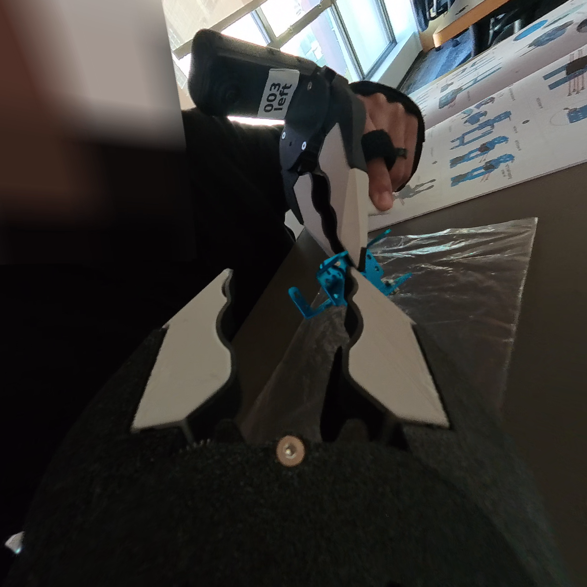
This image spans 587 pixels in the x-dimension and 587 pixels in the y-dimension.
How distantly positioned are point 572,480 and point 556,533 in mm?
22

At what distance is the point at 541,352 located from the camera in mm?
137

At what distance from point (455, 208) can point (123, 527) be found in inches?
11.96

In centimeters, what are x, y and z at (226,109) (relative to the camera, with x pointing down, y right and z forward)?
(-13.9, -5.0, 18.5)

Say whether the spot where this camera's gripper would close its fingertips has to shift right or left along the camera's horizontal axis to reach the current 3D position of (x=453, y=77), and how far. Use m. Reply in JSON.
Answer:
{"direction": "right", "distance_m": 0.291}

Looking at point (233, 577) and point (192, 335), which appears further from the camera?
point (192, 335)

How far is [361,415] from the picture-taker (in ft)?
0.23

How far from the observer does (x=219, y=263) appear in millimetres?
338

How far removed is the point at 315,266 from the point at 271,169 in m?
0.19

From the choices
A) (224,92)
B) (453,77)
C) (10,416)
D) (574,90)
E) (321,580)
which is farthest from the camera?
(453,77)

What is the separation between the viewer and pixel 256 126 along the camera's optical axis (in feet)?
1.31

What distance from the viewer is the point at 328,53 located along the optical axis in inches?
109.57

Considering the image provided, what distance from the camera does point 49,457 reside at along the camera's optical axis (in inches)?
8.67

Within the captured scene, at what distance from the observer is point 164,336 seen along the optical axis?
86 millimetres

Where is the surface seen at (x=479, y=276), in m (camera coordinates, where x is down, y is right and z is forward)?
(-0.013, 0.140, 0.185)

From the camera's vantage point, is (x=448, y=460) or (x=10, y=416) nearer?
(x=448, y=460)

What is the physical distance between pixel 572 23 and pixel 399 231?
33.4 cm

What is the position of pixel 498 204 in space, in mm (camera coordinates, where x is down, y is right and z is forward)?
(-78, 180, 216)

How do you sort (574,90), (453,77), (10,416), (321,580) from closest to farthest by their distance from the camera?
(321,580) < (10,416) < (574,90) < (453,77)

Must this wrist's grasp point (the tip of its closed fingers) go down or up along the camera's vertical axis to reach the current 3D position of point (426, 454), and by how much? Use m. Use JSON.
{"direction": "down", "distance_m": 0.051}

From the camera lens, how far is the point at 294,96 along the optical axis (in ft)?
0.67

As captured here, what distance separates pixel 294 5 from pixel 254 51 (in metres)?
3.43

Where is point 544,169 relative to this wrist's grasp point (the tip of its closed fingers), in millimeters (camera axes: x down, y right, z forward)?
(-91, 215, 57)

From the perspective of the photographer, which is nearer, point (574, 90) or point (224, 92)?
point (224, 92)

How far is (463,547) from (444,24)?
45.40 inches

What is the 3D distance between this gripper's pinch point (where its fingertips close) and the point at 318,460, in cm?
11.4

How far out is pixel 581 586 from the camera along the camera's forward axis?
8.9cm
